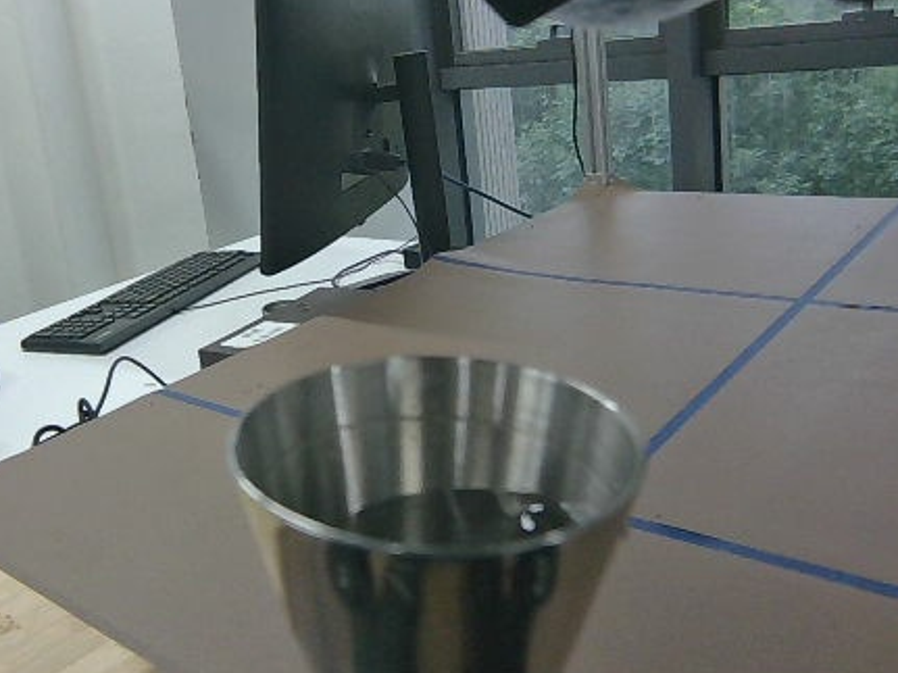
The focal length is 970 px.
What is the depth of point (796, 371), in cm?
70.3
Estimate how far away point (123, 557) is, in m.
0.562
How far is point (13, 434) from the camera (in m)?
1.032
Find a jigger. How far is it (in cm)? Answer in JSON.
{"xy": [459, 621], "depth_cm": 17.5}
